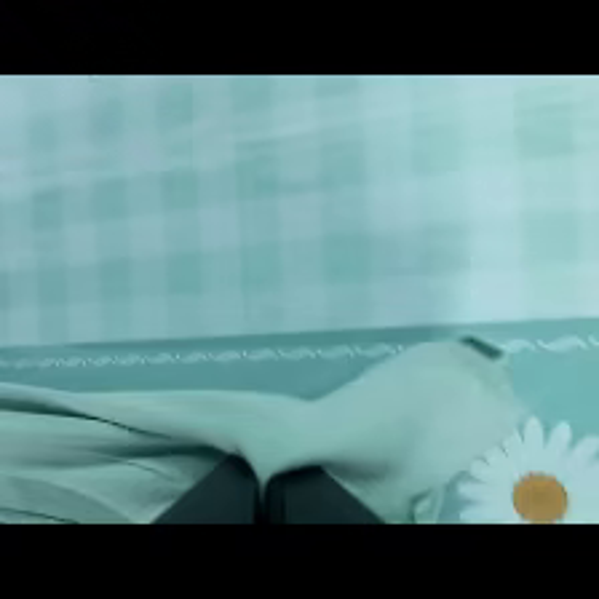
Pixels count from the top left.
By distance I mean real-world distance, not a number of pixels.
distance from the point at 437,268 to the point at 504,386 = 108 millimeters
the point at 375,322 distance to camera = 524 millimeters
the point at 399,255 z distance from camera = 516 millimeters
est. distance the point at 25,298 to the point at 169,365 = 190 millimeters
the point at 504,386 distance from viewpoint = 486 millimeters
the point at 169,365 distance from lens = 598 millimeters
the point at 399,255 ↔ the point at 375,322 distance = 60 millimeters
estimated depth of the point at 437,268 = 505 millimeters
